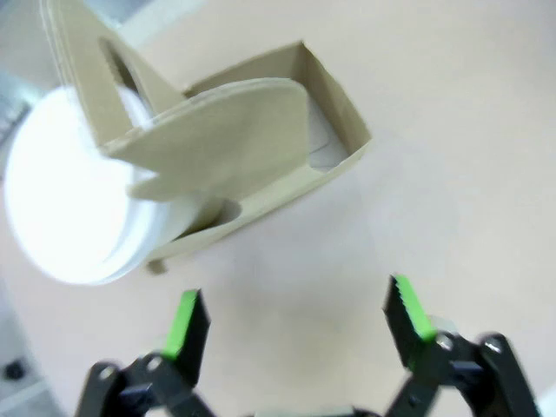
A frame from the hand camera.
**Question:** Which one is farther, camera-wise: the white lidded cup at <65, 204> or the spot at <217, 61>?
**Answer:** Looks like the spot at <217, 61>.

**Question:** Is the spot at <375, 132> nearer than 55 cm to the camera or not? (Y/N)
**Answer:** Y.

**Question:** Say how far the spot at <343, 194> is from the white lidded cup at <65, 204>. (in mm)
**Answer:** That's roughly 218 mm.

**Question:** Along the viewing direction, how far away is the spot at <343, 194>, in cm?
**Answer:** About 27.2 cm.

